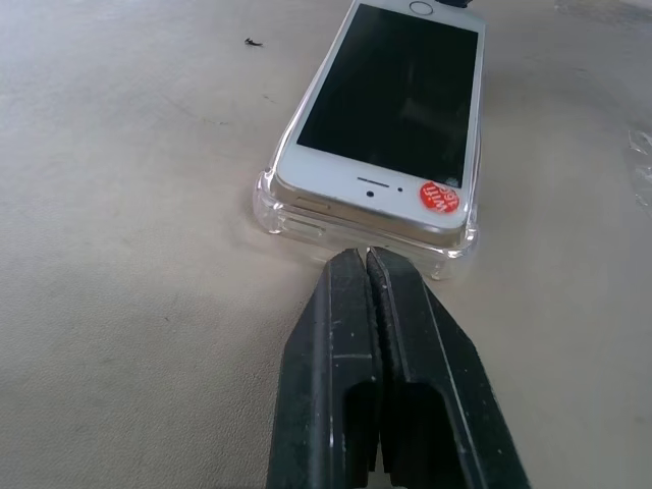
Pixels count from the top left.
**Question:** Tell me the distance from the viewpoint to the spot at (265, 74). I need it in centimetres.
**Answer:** 15.1 cm.

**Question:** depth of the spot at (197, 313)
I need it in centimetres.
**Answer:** 9.5 cm.

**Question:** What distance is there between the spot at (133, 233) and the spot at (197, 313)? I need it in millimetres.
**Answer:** 30 mm.

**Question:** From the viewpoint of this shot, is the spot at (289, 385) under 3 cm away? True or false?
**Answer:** False.

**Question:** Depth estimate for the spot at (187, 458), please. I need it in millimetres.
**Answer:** 77 mm.

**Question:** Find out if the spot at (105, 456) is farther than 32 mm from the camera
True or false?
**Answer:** True.

